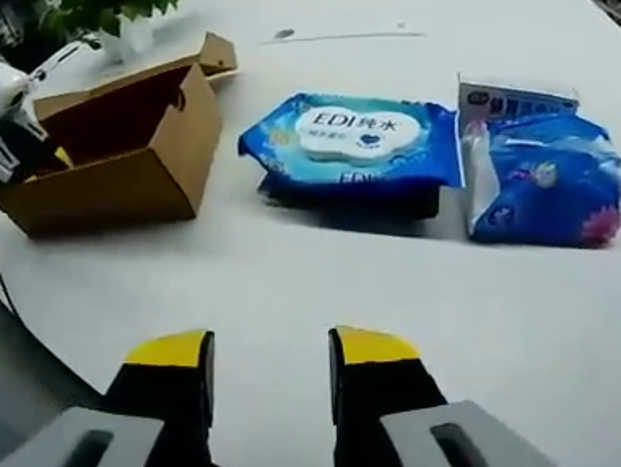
What's the distance from my viewpoint to the spot at (412,152), in cm?
Answer: approximately 24.4 cm
what is distance between the spot at (116,18) and the spot at (524,157)
[cm]
Answer: approximately 77.3 cm
Who's closer to the camera, the spot at (247,15) or the spot at (218,282)?
Answer: the spot at (218,282)
Depth check: is the spot at (524,157) in front of the spot at (116,18) from the camera's point of view?
Answer: yes
Let me know the depth of the spot at (309,137). [cm]
Answer: approximately 27.9 cm
What distance separates the spot at (168,311) from the camera, in cm?
Answer: approximately 25.7 cm
Any idea how far the spot at (168,311) is from the spot at (247,15), in cm?
Answer: approximately 70.9 cm
What's the length of the vector from the spot at (218,282) to the spot at (412,152), in cm?
Answer: approximately 18.0 cm
